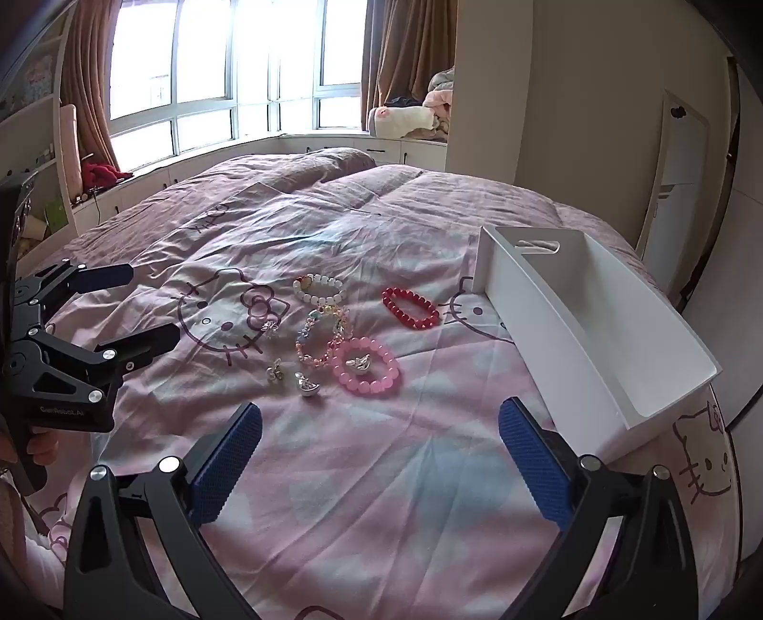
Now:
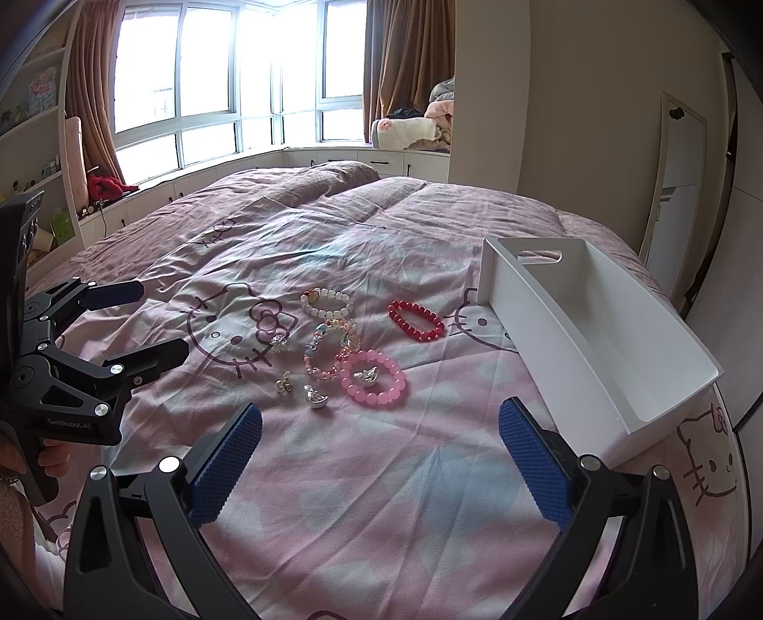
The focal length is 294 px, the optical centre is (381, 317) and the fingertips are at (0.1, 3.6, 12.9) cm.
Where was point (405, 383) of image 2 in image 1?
[398, 372]
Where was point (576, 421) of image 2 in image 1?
[573, 414]
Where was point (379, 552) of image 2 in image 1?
[371, 546]
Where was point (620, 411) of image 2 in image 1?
[620, 406]
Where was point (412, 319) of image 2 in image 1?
[407, 306]
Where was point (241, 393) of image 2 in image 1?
[231, 381]
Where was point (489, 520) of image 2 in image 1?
[483, 514]
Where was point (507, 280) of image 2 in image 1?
[504, 269]
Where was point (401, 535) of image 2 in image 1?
[393, 529]
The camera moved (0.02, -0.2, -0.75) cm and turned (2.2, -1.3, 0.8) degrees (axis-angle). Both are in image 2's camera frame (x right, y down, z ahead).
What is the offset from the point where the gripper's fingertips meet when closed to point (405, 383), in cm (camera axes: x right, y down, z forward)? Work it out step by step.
Match in image 1: (398, 372)
Lens distortion: small
Corrected for the turn = (398, 372) rotated by (-2.2, 1.3, -0.8) degrees = (406, 384)
Disparity in x = 406 - 405 = 1 px, too small to triangulate
Depth: about 30.5 cm
Right of the camera: about 2.5 cm
Down from the camera: about 7.0 cm
From the fingertips = (right, down, depth) - fingertips = (2.5, 7.0, 30.5) - (0.1, 3.6, 12.9) = (2.4, 3.4, 17.6) cm
If I closed now, would that point be between the fingertips? no
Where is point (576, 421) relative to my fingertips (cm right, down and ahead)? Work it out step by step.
Match in image 1: (573, 414)
Lens distortion: too large to triangulate
Depth: about 19.9 cm
Right of the camera: about 16.8 cm
Down from the camera: about 8.9 cm
From the fingertips = (right, down, depth) - fingertips = (16.8, 8.9, 19.9) - (0.1, 3.6, 12.9) = (16.7, 5.3, 7.0) cm
If I closed now, would that point be between the fingertips? no
